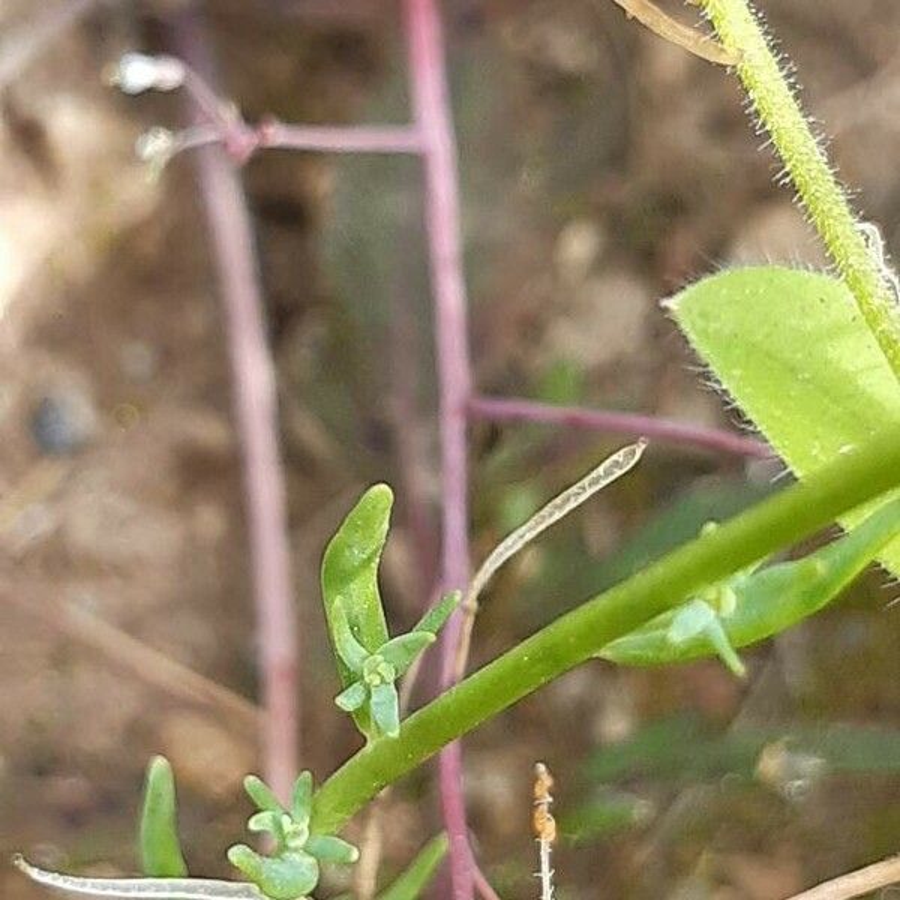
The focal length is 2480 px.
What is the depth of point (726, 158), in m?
0.209
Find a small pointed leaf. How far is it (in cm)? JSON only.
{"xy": [359, 573], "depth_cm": 13.6}
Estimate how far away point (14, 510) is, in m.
0.209
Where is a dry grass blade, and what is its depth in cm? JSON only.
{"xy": [540, 527], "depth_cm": 13.8}
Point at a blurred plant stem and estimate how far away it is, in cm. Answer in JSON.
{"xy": [252, 429], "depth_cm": 19.9}
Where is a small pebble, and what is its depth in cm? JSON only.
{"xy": [63, 422], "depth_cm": 21.1}
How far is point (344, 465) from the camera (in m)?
0.208
